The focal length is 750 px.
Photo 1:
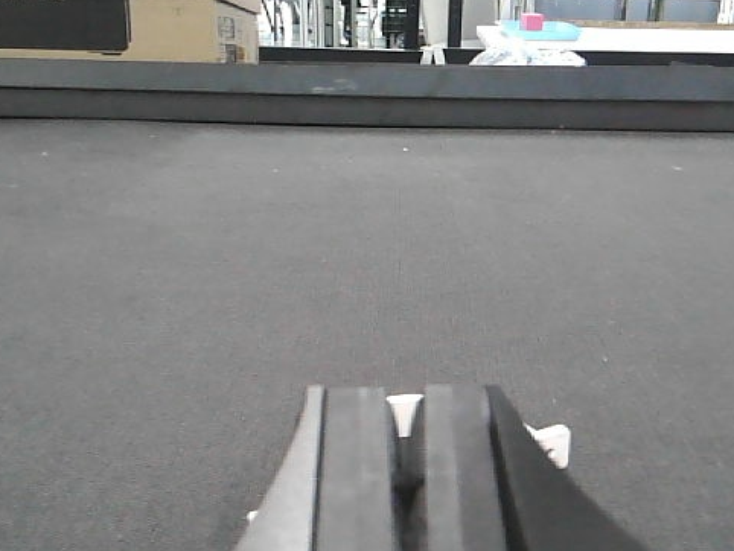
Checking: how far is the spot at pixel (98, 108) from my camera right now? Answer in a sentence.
Along the camera's viewing axis, the spot at pixel (98, 108) is 0.989 m out.
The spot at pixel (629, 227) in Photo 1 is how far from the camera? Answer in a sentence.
The distance from the camera to the spot at pixel (629, 227) in Photo 1 is 0.634 m.
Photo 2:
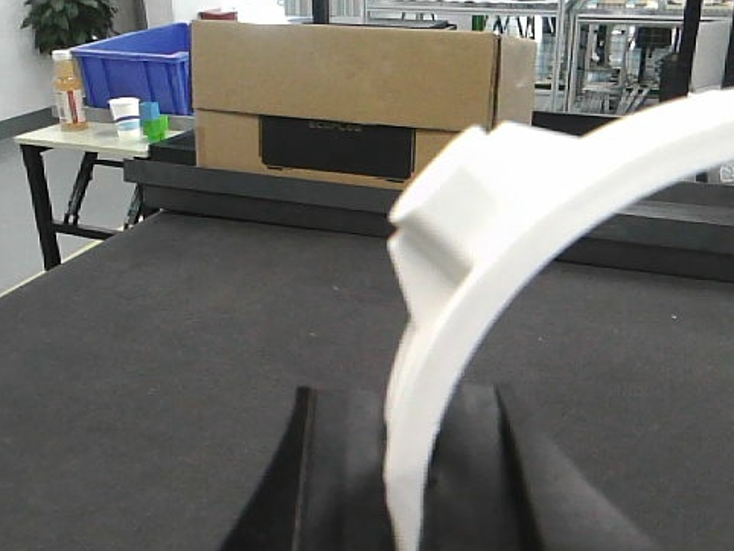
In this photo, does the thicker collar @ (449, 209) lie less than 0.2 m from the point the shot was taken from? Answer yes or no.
yes
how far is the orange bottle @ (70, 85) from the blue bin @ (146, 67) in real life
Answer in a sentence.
Measured in 3D, the distance from the blue bin @ (146, 67) to the orange bottle @ (70, 85) is 0.174 m.
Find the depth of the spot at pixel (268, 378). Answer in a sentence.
The distance from the camera to the spot at pixel (268, 378) is 0.742 m.
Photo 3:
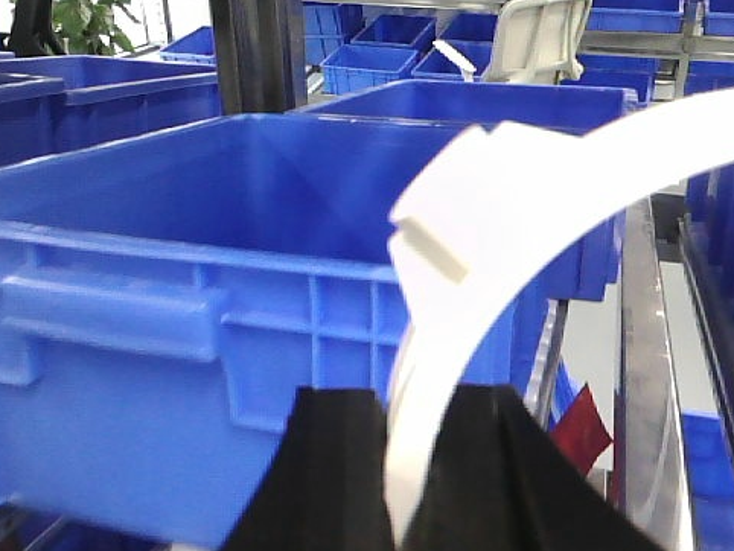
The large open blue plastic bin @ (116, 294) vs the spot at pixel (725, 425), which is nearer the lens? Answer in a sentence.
Between the large open blue plastic bin @ (116, 294) and the spot at pixel (725, 425), the one closer to the camera is the large open blue plastic bin @ (116, 294).
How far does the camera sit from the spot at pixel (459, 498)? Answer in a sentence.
The camera depth at the spot at pixel (459, 498) is 0.092 m.
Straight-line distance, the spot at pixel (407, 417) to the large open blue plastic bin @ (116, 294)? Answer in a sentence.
In the real scene, the spot at pixel (407, 417) and the large open blue plastic bin @ (116, 294) are separated by 0.258 m, point to point.
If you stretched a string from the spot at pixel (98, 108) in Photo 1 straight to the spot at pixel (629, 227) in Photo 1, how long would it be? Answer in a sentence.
The distance from the spot at pixel (98, 108) in Photo 1 to the spot at pixel (629, 227) in Photo 1 is 0.697 m.
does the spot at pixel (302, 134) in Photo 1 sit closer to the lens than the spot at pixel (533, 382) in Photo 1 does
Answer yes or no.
no
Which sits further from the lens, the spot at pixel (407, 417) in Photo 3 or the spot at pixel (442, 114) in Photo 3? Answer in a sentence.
Between the spot at pixel (442, 114) in Photo 3 and the spot at pixel (407, 417) in Photo 3, the object deeper in the scene is the spot at pixel (442, 114) in Photo 3.
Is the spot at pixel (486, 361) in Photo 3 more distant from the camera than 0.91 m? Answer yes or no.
no
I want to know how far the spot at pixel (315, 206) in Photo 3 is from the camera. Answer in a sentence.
The camera's distance to the spot at pixel (315, 206) in Photo 3 comes out to 0.751 m.
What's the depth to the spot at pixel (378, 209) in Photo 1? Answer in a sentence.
Along the camera's viewing axis, the spot at pixel (378, 209) in Photo 1 is 0.676 m out.
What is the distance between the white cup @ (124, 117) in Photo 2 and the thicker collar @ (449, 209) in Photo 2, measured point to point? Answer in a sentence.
The 3D distance between the white cup @ (124, 117) in Photo 2 and the thicker collar @ (449, 209) in Photo 2 comes to 1.748 m.
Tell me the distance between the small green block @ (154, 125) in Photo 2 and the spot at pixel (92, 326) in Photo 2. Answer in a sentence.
The straight-line distance between the small green block @ (154, 125) in Photo 2 and the spot at pixel (92, 326) in Photo 2 is 0.915 m.
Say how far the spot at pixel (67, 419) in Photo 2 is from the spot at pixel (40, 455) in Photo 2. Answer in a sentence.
Measured in 3D, the distance from the spot at pixel (67, 419) in Photo 2 to the spot at pixel (40, 455) in Photo 2 is 0.051 m.
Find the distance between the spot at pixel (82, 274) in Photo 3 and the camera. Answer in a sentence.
The spot at pixel (82, 274) in Photo 3 has a depth from the camera of 0.348 m.
